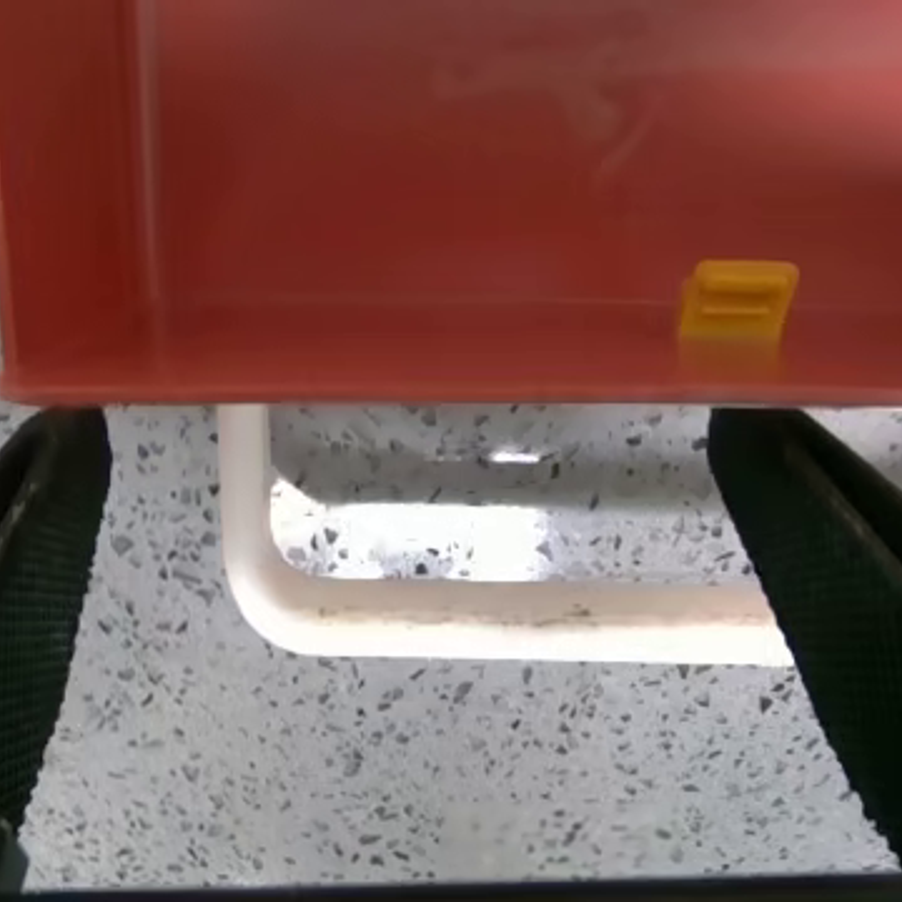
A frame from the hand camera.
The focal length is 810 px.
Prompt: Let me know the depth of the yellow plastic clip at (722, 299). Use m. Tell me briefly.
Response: Somewhere near 0.122 m.

